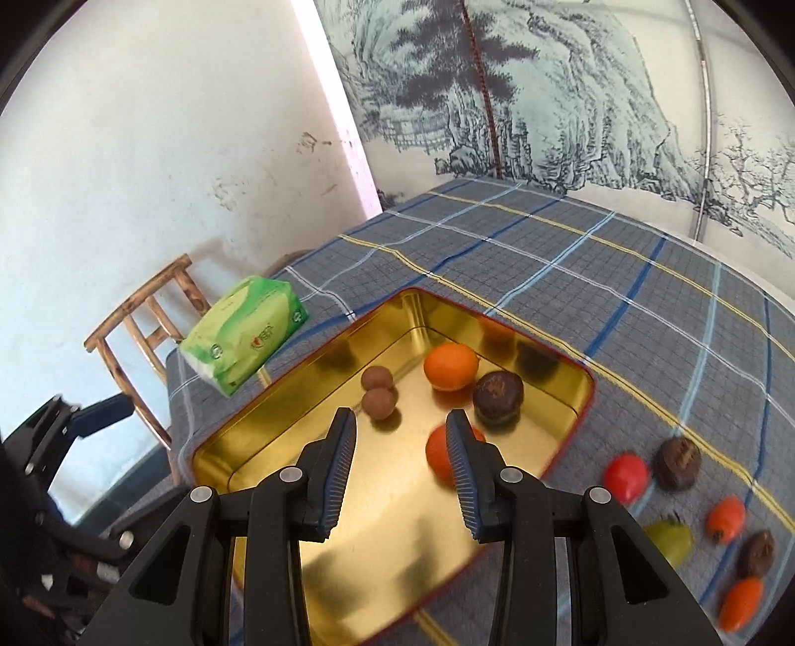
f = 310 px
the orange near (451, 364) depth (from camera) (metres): 0.22
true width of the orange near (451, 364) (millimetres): 39
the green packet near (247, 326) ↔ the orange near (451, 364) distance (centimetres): 21
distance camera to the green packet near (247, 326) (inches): 11
